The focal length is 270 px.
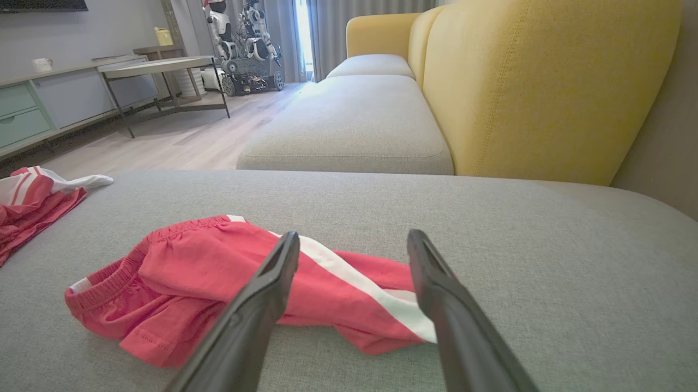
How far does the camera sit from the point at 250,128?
201.0cm

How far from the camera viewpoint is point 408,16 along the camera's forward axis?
2398 mm

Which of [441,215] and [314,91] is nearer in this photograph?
[441,215]

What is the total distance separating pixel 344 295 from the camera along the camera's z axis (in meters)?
0.20

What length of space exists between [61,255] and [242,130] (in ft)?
6.01

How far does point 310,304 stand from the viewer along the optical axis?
0.642 ft

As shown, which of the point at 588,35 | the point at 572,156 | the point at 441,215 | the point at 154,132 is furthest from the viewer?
the point at 154,132

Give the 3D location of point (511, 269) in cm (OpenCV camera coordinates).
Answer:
(16.3, 5.2, 26.8)

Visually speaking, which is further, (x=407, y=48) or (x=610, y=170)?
(x=407, y=48)

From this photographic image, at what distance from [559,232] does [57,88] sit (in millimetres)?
2769

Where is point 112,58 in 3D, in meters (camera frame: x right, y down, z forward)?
(-1.981, -1.337, 2.135)

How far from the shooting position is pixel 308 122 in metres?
0.77

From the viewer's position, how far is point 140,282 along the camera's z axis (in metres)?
0.23

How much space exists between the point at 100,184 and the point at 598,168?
3.262ft

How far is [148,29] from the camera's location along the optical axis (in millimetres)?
2743

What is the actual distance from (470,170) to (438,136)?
161 mm

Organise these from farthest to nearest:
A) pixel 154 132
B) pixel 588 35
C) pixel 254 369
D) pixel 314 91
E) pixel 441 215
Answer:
pixel 154 132 → pixel 314 91 → pixel 588 35 → pixel 441 215 → pixel 254 369

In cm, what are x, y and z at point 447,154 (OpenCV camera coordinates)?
(24.4, -15.7, 66.4)

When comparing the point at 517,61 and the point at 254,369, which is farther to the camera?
the point at 517,61

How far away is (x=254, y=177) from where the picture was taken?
19.17 inches

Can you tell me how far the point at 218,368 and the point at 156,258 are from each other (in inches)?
8.43

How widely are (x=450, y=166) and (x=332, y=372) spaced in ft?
1.93

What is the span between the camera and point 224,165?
4.852ft
